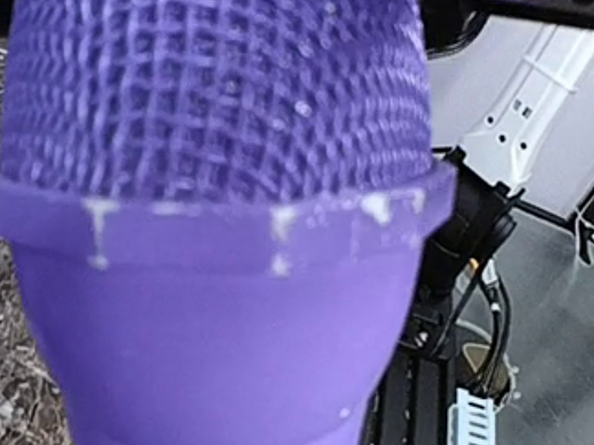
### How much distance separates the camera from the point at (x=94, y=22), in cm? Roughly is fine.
around 5 centimetres

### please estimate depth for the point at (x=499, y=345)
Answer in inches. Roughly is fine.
around 23 inches

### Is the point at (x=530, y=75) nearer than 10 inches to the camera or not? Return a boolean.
false

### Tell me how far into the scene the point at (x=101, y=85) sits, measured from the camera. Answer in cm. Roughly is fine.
around 5 centimetres

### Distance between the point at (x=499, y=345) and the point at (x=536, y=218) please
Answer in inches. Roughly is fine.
around 11 inches

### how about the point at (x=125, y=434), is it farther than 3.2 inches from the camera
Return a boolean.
false

